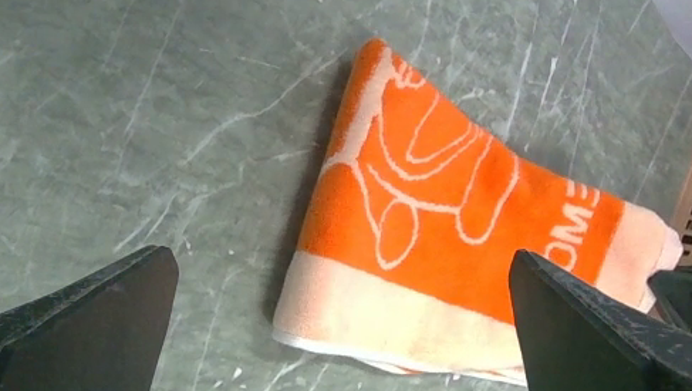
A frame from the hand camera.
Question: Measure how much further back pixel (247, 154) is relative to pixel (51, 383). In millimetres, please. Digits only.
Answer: 258

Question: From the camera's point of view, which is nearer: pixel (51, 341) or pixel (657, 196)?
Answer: pixel (51, 341)

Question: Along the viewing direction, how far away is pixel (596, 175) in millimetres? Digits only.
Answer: 609

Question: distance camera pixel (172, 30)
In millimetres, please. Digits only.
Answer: 316

